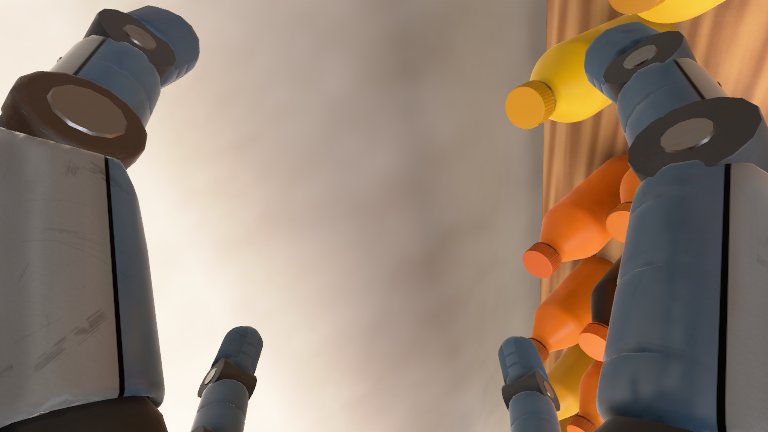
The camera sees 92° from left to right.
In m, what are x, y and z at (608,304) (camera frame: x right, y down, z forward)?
(0.281, 0.111, 0.468)

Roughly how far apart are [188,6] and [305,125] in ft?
0.75

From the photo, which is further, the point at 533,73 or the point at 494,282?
the point at 494,282

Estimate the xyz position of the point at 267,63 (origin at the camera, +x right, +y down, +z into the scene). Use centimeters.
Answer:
(-17.8, -23.2, 57.1)

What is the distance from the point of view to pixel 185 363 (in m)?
0.62

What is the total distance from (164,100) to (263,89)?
5.47 inches

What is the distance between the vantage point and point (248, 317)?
0.67m

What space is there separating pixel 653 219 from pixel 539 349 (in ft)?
1.84

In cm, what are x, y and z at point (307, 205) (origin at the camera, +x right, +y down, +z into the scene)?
(-14.0, -1.9, 68.6)

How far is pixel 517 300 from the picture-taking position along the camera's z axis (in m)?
1.38

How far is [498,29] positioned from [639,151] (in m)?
0.95

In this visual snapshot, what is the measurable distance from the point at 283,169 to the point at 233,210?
10.6 cm

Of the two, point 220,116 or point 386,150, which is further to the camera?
point 386,150

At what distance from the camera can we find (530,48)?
1.00m

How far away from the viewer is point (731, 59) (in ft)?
1.41

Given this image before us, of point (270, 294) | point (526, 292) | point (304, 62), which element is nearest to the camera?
point (304, 62)

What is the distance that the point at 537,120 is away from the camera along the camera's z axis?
34.9 centimetres

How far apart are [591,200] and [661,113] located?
0.44 m

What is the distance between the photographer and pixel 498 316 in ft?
4.31

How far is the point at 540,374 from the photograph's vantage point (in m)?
0.19

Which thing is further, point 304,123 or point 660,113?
point 304,123

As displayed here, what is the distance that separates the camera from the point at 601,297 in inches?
18.98

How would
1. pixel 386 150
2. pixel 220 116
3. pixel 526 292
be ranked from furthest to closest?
pixel 526 292 > pixel 386 150 > pixel 220 116
